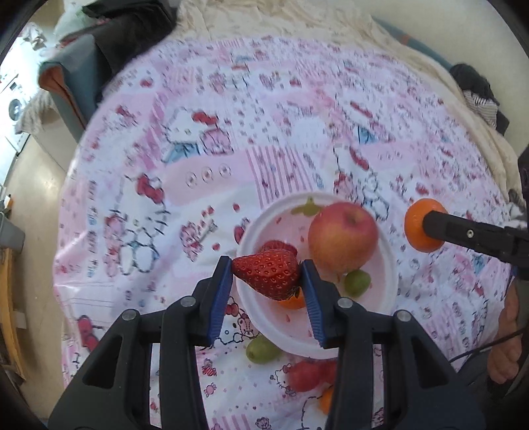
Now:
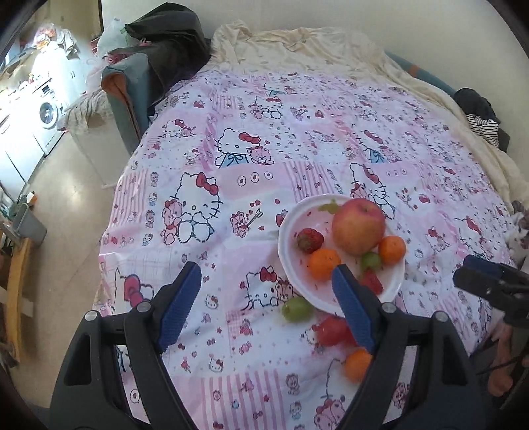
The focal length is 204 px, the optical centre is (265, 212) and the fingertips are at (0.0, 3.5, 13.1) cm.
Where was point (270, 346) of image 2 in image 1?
[236, 389]
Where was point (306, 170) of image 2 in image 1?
[276, 158]
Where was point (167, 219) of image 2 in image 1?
[109, 240]
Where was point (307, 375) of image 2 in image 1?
[280, 416]
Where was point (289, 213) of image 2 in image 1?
[252, 224]
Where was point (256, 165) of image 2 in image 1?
[210, 156]
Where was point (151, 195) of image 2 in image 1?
[90, 210]
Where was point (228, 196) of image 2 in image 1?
[176, 202]
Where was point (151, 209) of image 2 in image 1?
[92, 229]
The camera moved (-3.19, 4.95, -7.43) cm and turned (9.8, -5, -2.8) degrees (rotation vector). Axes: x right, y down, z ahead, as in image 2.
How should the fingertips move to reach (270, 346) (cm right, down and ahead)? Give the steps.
Match in image 1: (236, 389)
Lens distortion: too large to triangulate
Estimated depth ≈ 18.7 cm
Right of the camera ≈ 0.5 cm
Down from the camera ≈ 14.5 cm
From the fingertips = (right, down, depth) - fingertips = (0.5, 14.5, 18.7) - (0.0, 3.5, 13.1) = (0.5, 11.0, 5.6) cm
Is that point where the fingertips would close? no
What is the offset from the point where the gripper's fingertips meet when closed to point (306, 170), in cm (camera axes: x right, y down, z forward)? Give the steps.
Match in image 1: (276, 158)
Lens distortion: small
Corrected for the turn = (276, 158) rotated by (-9.8, 5, 2.8) degrees = (295, 195)
Shift in y = 195 - 170 = 25 px
Pixels from centre = 195 - 212 = -17 px
Depth = (focal length × move down - pixels from centre × move ahead) / shift = (204 × 4.95 - (-17) × (-7.43)) / 25 = (1009.8 - 126.31) / 25 = 883.49 / 25 = 35.3 cm
Right of the camera ≈ 7.3 cm
Down from the camera ≈ -7.5 cm
From the fingertips = (right, down, depth) - fingertips = (7.3, -7.5, 35.3) - (0.0, 3.5, 13.1) = (7.3, -11.0, 22.2) cm
Is that point where the fingertips would close? no
